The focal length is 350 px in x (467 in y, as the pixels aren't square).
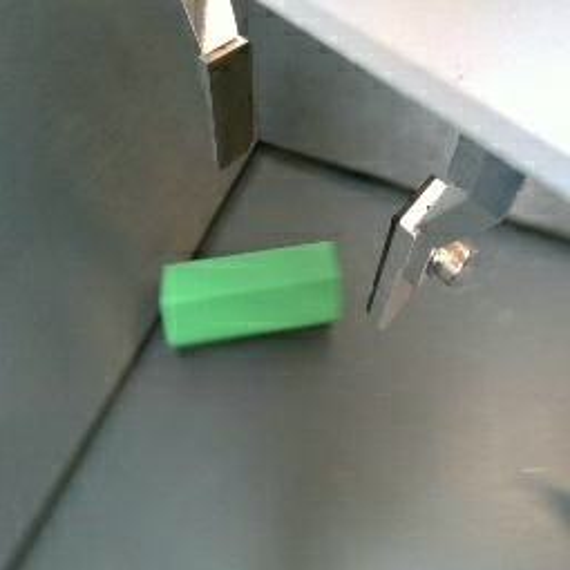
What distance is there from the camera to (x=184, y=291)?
19.6 cm

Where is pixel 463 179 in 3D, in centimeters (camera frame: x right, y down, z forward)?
(5.0, -2.2, 9.9)

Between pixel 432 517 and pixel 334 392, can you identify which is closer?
pixel 432 517

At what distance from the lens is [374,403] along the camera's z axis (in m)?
0.201

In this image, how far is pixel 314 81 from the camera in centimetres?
28.9

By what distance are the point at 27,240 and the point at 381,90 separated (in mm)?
249

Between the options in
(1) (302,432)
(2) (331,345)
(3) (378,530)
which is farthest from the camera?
(2) (331,345)

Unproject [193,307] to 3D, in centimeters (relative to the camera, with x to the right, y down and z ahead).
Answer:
(-5.1, 0.9, 19.5)

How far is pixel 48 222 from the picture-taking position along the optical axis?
0.609ft

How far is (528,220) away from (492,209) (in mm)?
201

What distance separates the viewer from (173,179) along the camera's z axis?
0.243 meters

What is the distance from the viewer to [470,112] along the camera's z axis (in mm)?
62

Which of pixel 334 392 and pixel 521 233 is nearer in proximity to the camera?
pixel 334 392

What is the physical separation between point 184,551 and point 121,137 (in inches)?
7.25

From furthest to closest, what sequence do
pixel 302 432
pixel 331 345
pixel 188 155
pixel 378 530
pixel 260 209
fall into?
pixel 260 209 > pixel 188 155 > pixel 331 345 > pixel 302 432 > pixel 378 530

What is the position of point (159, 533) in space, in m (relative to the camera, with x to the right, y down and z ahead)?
(-0.062, 0.093, 0.171)

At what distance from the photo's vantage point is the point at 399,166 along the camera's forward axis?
27.5cm

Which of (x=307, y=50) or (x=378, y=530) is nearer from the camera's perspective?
(x=378, y=530)

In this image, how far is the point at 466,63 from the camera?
0.061 metres

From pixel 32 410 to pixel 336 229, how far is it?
207 millimetres

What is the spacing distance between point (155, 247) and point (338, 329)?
0.126 m

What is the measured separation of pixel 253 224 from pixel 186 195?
0.052 metres

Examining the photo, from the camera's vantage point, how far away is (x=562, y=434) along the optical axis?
0.191 metres
